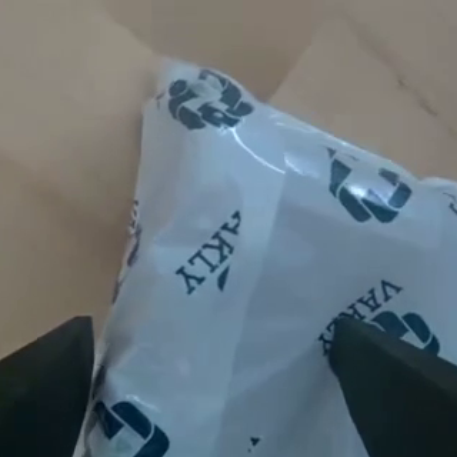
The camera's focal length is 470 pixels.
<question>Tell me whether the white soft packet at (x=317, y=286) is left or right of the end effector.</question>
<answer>right</answer>
